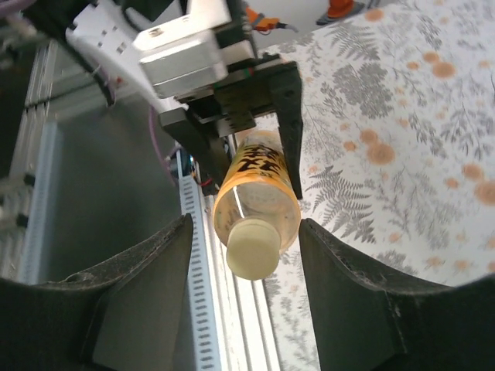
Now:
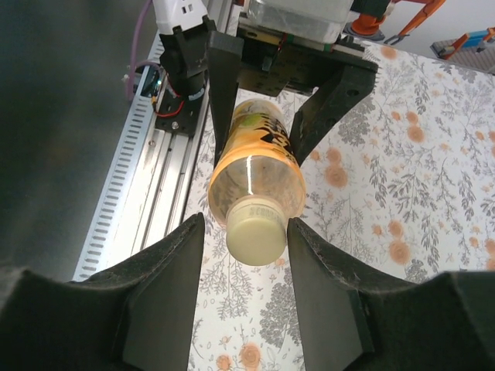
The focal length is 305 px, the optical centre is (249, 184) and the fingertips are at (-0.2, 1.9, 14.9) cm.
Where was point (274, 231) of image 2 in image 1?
[264, 244]
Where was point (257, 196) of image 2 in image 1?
[247, 218]
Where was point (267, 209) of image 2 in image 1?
[254, 227]
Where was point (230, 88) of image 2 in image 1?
[199, 145]
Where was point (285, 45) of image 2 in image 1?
[215, 91]
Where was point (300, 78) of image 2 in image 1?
[253, 104]
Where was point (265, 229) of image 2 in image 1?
[255, 245]
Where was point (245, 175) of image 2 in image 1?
[235, 203]
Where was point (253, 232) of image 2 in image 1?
[245, 249]
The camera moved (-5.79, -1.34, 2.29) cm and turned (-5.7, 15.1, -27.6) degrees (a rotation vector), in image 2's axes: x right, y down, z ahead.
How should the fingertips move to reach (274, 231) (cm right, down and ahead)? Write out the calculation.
Match in image 1: (264, 244)
Lens distortion: small
Without the rotation = (264, 244) rotated by (5.7, -15.1, 27.6) degrees = (163, 196)
Disparity in x = 163 - 274 = -111 px
Pixels from centre = 163 - 249 = -86 px
Depth = (focal length * move right - pixels from centre * move ahead) / disparity = (305 * (-5.79) - (-86) * 2.29) / (-111) = (-1765.95 - (-196.94)) / (-111) = -1569.01 / (-111) = 14.1 cm
Right of the camera = (x - centre x) * depth / focal length = (274 - 249) * 14.1 / 305 = 1.2 cm
Down from the camera = (y - centre y) * depth / focal length = (231 - 184) * 14.1 / 305 = 2.2 cm
From the fingertips = (right, down, depth) - fingertips = (1.2, 2.2, 14.1) - (-0.2, 1.9, 14.9) = (1.4, 0.3, -0.8) cm
Between the fingers? yes
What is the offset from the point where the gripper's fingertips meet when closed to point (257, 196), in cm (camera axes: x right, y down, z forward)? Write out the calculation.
Match in image 1: (247, 218)
Lens distortion: small
Without the rotation = (247, 218) rotated by (5.7, -15.1, 27.6) degrees = (159, 165)
Disparity in x = 159 - 257 = -98 px
Pixels from centre = 159 - 249 = -90 px
Depth = (focal length * move right - pixels from centre * move ahead) / disparity = (305 * (-5.79) - (-90) * 2.29) / (-98) = (-1765.95 - (-206.1)) / (-98) = -1559.85 / (-98) = 15.9 cm
Right of the camera = (x - centre x) * depth / focal length = (257 - 249) * 15.9 / 305 = 0.4 cm
Down from the camera = (y - centre y) * depth / focal length = (196 - 184) * 15.9 / 305 = 0.6 cm
From the fingertips = (right, down, depth) - fingertips = (0.4, 0.6, 15.9) - (-0.2, 1.9, 14.9) = (0.6, -1.3, 1.0) cm
Between the fingers? no
